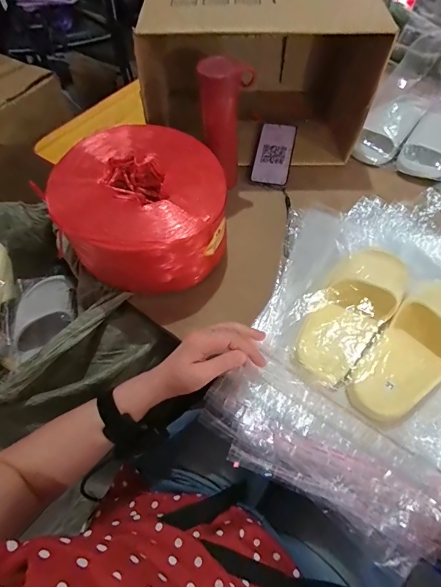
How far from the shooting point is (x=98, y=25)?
5.868 feet

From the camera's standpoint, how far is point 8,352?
1.919ft

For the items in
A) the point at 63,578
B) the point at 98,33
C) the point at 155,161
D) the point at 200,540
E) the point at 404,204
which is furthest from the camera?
the point at 98,33

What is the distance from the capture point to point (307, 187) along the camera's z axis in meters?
0.696

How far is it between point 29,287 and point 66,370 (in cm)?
23.8

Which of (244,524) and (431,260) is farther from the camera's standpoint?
(431,260)

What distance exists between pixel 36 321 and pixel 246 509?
1.466 feet

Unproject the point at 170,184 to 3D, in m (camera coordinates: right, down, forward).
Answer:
(-0.078, -0.172, 0.537)

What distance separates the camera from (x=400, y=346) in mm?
459

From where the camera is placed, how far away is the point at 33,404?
49.0 cm

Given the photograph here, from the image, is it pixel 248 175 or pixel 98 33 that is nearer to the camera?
pixel 248 175

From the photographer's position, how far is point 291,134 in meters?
0.743

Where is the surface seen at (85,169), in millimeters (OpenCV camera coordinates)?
(-228, -209, 574)

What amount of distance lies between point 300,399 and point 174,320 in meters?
0.226

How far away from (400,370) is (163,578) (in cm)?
35.7

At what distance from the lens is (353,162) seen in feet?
2.389

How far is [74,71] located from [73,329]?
90.12 inches

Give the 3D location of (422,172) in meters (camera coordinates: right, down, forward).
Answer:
(0.416, -0.250, 0.703)

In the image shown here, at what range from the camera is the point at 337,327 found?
1.447ft

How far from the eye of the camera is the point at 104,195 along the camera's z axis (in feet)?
1.783

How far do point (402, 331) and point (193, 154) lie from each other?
420mm

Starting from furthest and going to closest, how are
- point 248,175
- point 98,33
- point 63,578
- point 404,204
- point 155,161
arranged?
point 98,33 → point 248,175 → point 404,204 → point 155,161 → point 63,578

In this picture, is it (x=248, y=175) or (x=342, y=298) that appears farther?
(x=248, y=175)
